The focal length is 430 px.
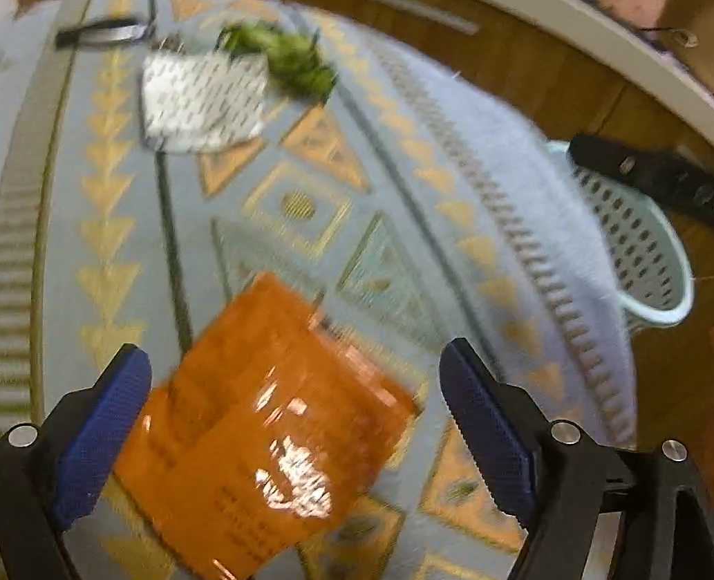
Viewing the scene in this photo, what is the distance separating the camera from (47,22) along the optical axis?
0.22 metres

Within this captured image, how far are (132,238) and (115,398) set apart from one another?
0.11 meters

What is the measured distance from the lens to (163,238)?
0.17 metres

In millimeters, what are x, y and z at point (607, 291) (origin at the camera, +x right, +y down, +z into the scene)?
(179, 6, 266)

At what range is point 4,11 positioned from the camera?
419 millimetres

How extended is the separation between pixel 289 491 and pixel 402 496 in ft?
0.16

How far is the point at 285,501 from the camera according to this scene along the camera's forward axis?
121 mm

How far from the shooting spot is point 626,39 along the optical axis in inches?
15.12

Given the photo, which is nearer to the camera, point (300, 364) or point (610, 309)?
point (300, 364)

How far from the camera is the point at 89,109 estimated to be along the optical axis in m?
0.20

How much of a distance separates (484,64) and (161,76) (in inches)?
16.68

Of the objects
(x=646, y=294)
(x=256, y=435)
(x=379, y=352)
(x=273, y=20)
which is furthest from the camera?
(x=646, y=294)

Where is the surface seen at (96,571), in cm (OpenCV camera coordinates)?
(-7.8, 9.5, 9.5)

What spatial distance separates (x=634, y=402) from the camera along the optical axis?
0.22m

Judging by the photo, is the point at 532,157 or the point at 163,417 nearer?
the point at 163,417

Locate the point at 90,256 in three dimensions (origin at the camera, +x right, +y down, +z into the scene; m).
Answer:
(-0.112, -0.012, 0.154)

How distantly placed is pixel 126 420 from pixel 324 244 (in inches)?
5.18

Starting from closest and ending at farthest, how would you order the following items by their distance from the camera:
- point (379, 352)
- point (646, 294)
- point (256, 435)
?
point (256, 435) → point (379, 352) → point (646, 294)

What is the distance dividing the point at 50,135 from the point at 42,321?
0.385 feet

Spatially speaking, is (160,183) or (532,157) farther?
(532,157)

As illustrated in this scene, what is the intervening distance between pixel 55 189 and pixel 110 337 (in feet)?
0.28

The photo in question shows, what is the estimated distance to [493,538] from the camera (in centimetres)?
15.0

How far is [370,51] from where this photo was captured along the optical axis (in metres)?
0.33
